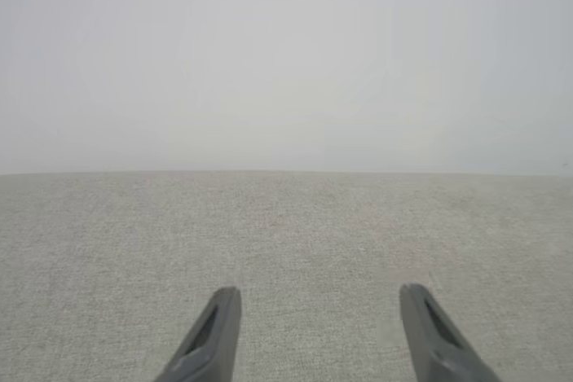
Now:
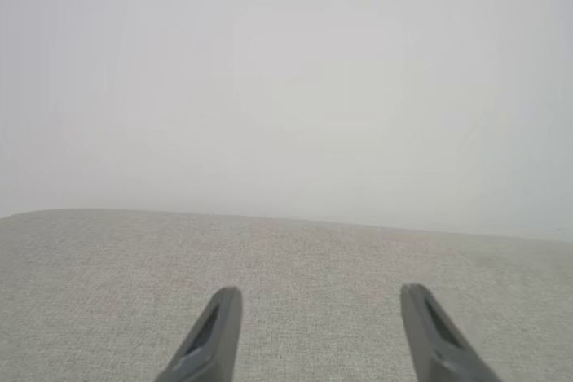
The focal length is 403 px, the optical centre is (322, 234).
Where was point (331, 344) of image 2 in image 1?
[276, 323]
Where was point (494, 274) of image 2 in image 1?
[469, 217]
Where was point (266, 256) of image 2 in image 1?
[198, 216]
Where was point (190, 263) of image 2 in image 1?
[101, 233]
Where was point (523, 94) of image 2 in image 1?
[491, 8]
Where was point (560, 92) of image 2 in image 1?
[531, 5]
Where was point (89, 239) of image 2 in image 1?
out of view
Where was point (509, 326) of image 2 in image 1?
[490, 278]
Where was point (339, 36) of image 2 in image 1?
out of view
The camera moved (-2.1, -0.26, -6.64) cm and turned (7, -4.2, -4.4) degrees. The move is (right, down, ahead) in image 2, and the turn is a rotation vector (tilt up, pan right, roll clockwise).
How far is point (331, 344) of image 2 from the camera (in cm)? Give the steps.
Same point in image 1: (276, 323)
Lens distortion: small
With the camera's turn undone = (276, 323) rotated by (-7, 4.2, 4.4) degrees = (296, 373)
Parallax in x = 296 - 331 = -35 px
Pixels from centre = 296 - 322 = -26 px
Depth = (focal length × move right - pixels from centre × move ahead) / parallax = (403 × (-2.1) - (-26) × (-6.64)) / (-35) = (-846.3 - 172.64) / (-35) = -1018.94 / (-35) = 29.1 cm
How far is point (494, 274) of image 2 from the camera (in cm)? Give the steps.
Same point in image 1: (469, 217)
Lens distortion: small
With the camera's turn undone = (469, 217) rotated by (-7, 4.2, 4.4) degrees = (503, 279)
Parallax in x = 503 - 494 = 9 px, too small to triangulate
Estimated depth ≈ 41.0 cm
